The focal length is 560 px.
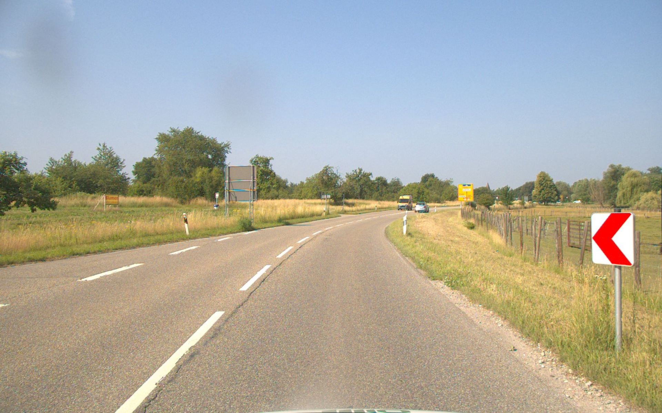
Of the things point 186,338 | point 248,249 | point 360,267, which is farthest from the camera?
point 248,249

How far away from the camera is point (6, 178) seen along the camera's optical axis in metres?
30.3

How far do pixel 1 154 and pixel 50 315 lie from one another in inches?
988

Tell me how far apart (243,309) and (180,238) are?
16.5 metres

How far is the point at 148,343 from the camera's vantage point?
6.07 m

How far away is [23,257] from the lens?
601 inches

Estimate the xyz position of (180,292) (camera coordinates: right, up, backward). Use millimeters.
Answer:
(-2636, -1440, -9398)

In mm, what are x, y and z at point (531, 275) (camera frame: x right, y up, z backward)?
(4957, -1751, -14166)

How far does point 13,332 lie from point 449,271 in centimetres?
776

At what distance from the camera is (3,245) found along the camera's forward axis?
17.2 m

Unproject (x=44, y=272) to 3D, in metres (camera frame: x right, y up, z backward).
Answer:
(-6.60, -1.49, -12.59)

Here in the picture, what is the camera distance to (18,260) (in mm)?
15075

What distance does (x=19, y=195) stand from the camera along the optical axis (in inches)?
1116

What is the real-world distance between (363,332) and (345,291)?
3.12 metres

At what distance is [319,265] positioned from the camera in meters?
14.0

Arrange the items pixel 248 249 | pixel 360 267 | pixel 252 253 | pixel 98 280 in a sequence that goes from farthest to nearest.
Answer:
pixel 248 249, pixel 252 253, pixel 360 267, pixel 98 280

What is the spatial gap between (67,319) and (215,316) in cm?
192

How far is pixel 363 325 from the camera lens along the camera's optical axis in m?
7.03

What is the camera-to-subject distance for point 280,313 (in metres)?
7.81

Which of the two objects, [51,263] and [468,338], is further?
[51,263]

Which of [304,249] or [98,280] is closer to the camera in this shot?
[98,280]

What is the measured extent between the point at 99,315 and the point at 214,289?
97.9 inches
